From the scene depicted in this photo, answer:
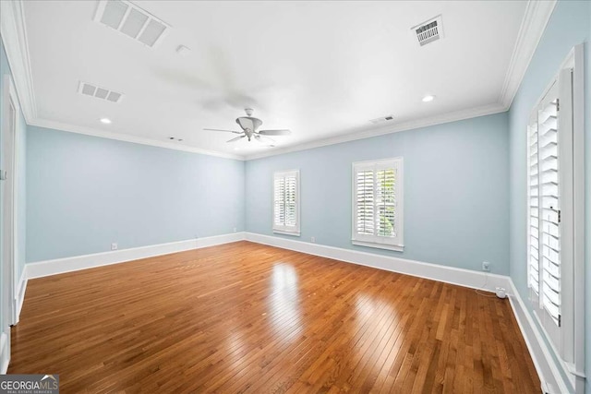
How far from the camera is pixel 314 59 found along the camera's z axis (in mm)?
2273

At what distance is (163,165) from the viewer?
18.3ft

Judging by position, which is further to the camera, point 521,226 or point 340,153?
point 340,153

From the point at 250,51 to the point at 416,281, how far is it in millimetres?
4099

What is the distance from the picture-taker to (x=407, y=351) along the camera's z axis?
203 cm

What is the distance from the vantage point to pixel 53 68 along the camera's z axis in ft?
7.90

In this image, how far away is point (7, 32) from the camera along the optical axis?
1.77m

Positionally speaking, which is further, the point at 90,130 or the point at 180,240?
the point at 180,240

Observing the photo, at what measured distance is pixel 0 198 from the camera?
1764 mm

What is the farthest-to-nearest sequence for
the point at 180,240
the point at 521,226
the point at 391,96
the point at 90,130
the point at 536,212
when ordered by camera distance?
the point at 180,240 > the point at 90,130 > the point at 391,96 > the point at 521,226 > the point at 536,212

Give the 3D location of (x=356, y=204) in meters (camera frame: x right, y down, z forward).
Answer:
(1.33, 0.16, 4.79)

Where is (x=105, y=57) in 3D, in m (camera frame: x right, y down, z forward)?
(-1.91, -1.40, 2.23)

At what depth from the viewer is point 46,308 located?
2809 millimetres

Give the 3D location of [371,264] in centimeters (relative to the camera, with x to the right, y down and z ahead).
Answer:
(157, 139, 455)

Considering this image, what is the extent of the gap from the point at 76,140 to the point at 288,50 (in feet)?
15.8

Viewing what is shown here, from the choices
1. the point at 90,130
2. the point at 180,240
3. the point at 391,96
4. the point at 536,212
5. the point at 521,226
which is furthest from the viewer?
the point at 180,240

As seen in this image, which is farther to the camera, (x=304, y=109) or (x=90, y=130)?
(x=90, y=130)

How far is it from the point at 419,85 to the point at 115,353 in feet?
14.2

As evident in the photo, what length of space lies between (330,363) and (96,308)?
2.99 metres

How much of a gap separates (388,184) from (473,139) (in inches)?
57.7

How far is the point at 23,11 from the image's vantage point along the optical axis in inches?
65.5

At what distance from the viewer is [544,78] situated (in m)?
1.77

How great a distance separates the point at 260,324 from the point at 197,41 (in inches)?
114
